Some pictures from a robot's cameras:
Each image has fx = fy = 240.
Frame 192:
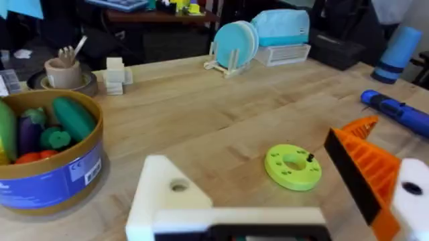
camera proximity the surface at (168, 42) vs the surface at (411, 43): The surface at (411, 43)
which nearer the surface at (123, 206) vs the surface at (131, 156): The surface at (123, 206)
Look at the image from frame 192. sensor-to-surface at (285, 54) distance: 30.7 inches
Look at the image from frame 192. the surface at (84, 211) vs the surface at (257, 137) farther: The surface at (257, 137)
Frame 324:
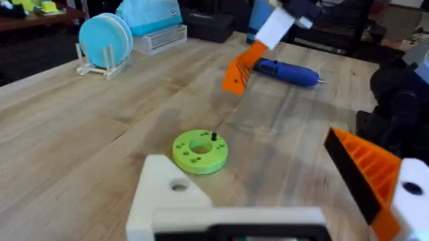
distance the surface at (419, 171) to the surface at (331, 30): 70.3 inches
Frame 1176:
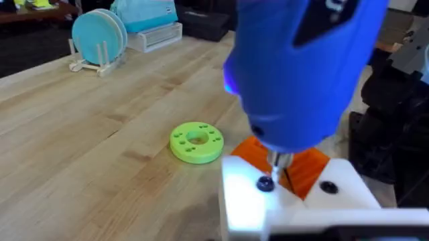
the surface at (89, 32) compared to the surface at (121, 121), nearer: The surface at (121, 121)
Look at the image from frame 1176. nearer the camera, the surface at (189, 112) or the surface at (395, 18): The surface at (189, 112)
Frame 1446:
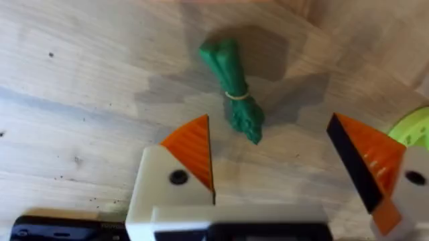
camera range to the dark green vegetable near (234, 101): 8.2 inches
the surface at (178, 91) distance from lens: 8.4 inches
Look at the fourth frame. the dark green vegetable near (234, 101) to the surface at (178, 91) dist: 1.9 inches
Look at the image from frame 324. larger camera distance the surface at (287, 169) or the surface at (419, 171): The surface at (287, 169)
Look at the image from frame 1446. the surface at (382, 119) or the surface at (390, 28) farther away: The surface at (382, 119)
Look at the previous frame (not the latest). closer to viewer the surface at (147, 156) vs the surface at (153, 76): The surface at (147, 156)
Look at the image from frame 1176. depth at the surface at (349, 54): 3.6 inches
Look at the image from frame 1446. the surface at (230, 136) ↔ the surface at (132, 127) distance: 3.8 inches
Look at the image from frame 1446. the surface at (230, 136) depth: 9.9 inches
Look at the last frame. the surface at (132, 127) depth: 8.7 inches
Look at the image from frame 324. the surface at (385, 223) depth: 4.1 inches
